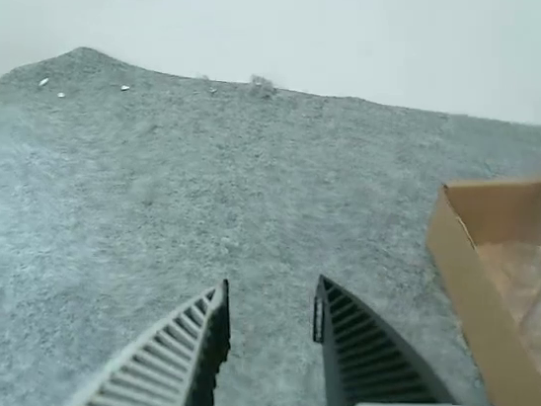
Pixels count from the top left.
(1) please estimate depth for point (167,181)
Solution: Roughly 36.3 centimetres from the viewpoint.
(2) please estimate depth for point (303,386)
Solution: Roughly 22.6 centimetres from the viewpoint.
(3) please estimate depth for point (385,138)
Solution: Roughly 40.4 centimetres from the viewpoint.
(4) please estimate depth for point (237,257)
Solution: Roughly 29.6 centimetres from the viewpoint.
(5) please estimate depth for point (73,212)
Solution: Roughly 33.6 centimetres from the viewpoint.
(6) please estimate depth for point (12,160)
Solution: Roughly 39.1 centimetres from the viewpoint.
